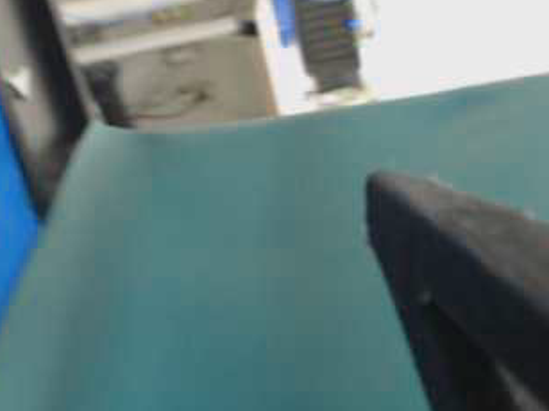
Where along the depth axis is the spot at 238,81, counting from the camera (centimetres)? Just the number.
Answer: 317.6
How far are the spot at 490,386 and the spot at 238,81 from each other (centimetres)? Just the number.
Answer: 306.7
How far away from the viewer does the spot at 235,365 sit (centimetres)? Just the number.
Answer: 71.5
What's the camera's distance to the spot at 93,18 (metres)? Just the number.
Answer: 2.631
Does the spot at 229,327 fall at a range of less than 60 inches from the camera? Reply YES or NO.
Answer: YES
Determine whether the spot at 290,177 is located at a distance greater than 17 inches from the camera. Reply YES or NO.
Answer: YES
